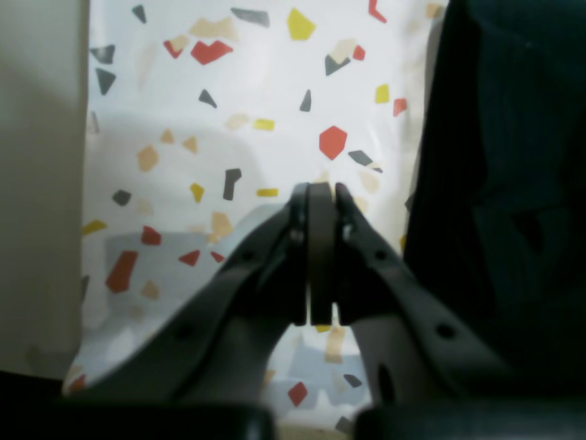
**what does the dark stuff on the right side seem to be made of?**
It looks like soft fabric.

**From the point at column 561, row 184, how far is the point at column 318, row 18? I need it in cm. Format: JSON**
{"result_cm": 13.1}

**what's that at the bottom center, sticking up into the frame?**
It looks like the black gripper of the robot or hand-held tool.

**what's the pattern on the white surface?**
It has scattered angular chips in red, yellow, tan and dark grey, like terrazzo.

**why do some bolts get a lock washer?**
It helps keep the fastener from working loose under vibration.

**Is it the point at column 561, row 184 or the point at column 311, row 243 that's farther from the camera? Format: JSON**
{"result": "point at column 561, row 184"}

